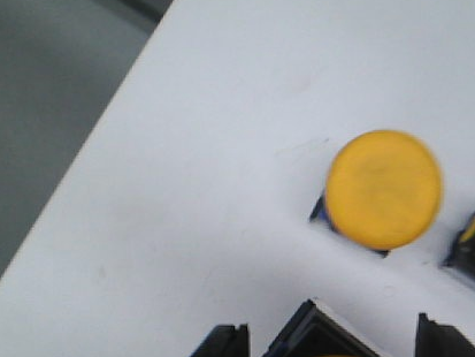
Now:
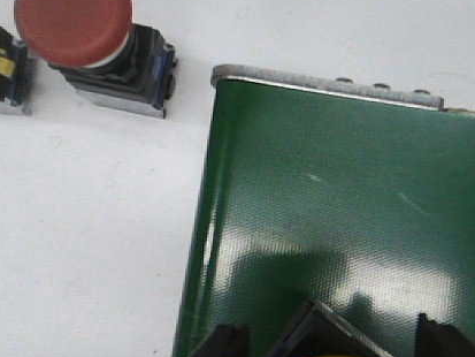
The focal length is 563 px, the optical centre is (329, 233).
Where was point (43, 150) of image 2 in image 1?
[374, 294]
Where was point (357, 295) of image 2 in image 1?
out of view
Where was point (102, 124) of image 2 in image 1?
[438, 289]
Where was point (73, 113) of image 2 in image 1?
[413, 267]
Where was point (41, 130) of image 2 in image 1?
[379, 274]
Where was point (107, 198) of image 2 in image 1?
out of view
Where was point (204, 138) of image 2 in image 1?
out of view
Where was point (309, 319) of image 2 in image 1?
moved
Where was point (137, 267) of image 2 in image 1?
out of view
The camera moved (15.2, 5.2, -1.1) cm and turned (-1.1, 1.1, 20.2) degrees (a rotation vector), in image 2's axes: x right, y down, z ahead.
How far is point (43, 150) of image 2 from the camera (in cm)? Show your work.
Same point in image 1: (374, 294)
Lens distortion: small
Without the rotation = (374, 294) rotated by (1.1, -1.1, -20.2) degrees = (380, 266)
Disparity in x = 380 − 43 = 337 px
Pixels from centre = 380 − 329 = 51 px
Depth = (focal length × move right − pixels from centre × move ahead) / disparity = (563 × 15.2 − 51 × (-1.1)) / 337 = (8557.6 − (-56.1)) / 337 = 8613.7 / 337 = 25.6 cm
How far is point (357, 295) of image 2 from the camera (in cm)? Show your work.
Same point in image 1: out of view, so can't triangulate
Depth by eye ≈ 19.0 cm
